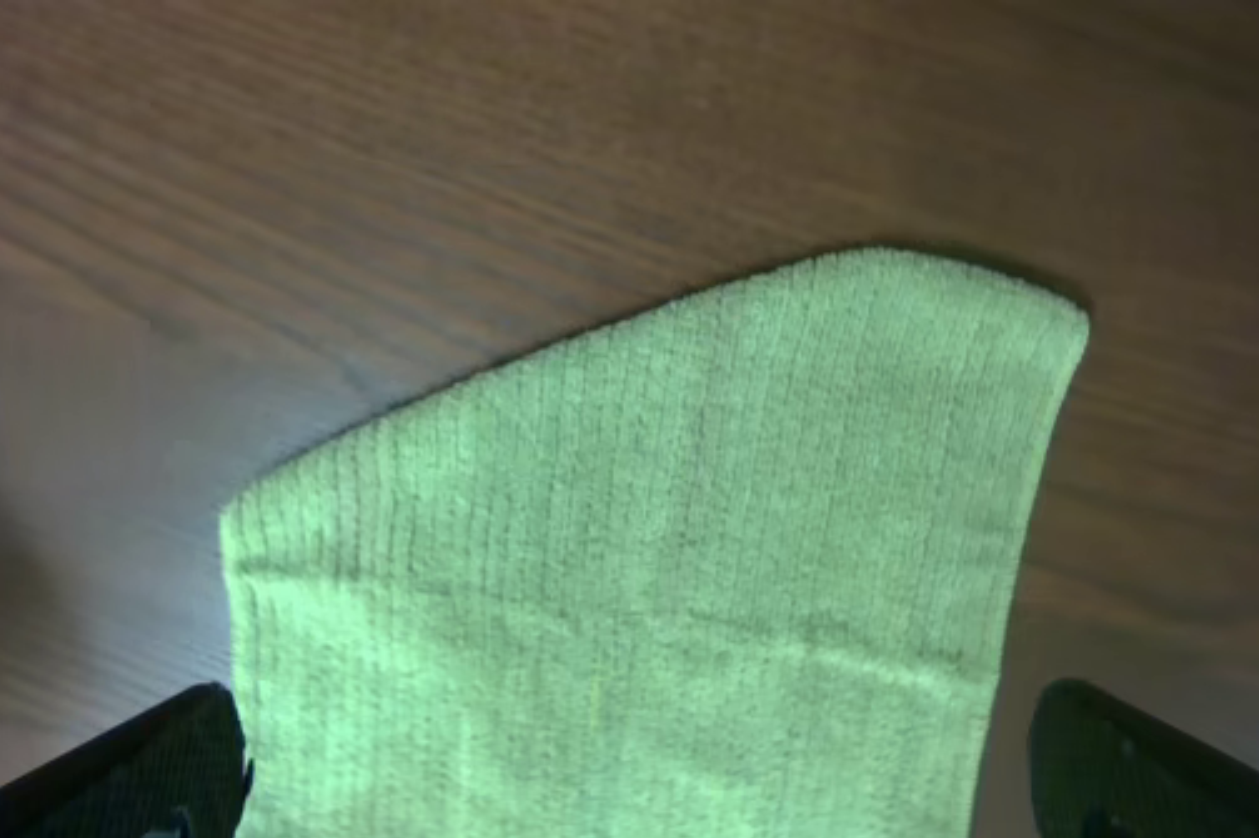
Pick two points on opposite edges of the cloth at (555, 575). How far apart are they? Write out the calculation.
Actual size ~ 31.1 cm
Opposite edges: (226, 575), (1014, 575)
Size in pixels = 1014 - 226 = 788 px
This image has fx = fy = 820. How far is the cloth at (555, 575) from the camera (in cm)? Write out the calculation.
Distance = focal length * actual size / size in pixels = 820 * 31.1 / 788 = 32.4 cm
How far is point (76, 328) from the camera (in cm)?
32.0
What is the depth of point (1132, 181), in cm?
28.1
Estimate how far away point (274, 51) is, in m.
0.295
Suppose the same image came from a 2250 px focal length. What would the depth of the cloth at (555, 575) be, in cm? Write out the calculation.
Distance = focal length * actual size / size in pixels = 2250 * 31.1 / 788 = 88.8 cm
